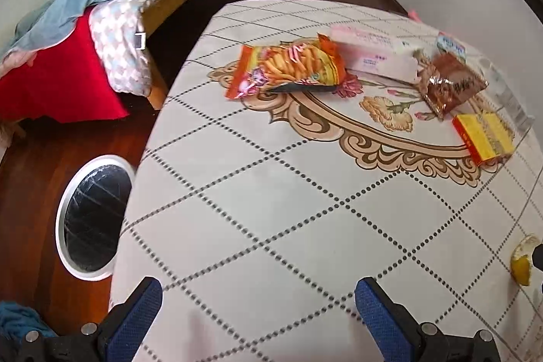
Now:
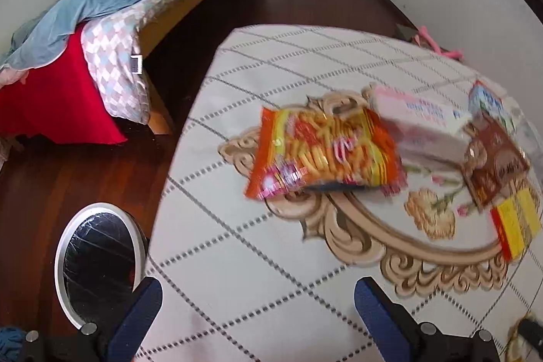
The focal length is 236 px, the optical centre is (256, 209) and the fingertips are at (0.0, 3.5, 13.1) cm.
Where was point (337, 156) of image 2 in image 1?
[292, 57]
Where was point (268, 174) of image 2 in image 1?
[243, 80]
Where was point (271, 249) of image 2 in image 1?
[244, 129]
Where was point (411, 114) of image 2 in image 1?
[359, 39]
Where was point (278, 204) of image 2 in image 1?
[252, 102]
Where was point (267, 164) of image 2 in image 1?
[243, 75]
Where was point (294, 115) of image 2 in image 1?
[267, 47]
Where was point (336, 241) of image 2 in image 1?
[299, 124]
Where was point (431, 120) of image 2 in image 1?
[378, 44]
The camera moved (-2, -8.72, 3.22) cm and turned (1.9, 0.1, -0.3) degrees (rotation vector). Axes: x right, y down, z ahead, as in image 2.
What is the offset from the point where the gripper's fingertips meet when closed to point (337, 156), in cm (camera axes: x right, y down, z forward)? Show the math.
Match in image 1: (292, 57)
Lens distortion: too large to triangulate
Estimated depth: about 14.2 cm
Right of the camera: about 5.2 cm
Down from the camera: about -3.4 cm
From the fingertips = (right, down, depth) - fingertips = (5.2, -3.4, 14.2) - (0.0, 3.5, 13.1) = (5.2, -6.9, 1.1) cm
Between the fingers? no
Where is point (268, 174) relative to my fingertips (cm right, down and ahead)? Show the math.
Match in image 1: (243, 80)
Lens distortion: too large to triangulate
Estimated depth: about 16.7 cm
Right of the camera = (x - centre x) * depth / focal length = (268 - 256) * 16.7 / 236 = 0.8 cm
Down from the camera = (y - centre y) * depth / focal length = (174 - 209) * 16.7 / 236 = -2.5 cm
From the fingertips = (right, down, depth) - fingertips = (0.8, -2.5, 16.7) - (0.0, 3.5, 13.1) = (0.8, -6.0, 3.6) cm
Between the fingers? no
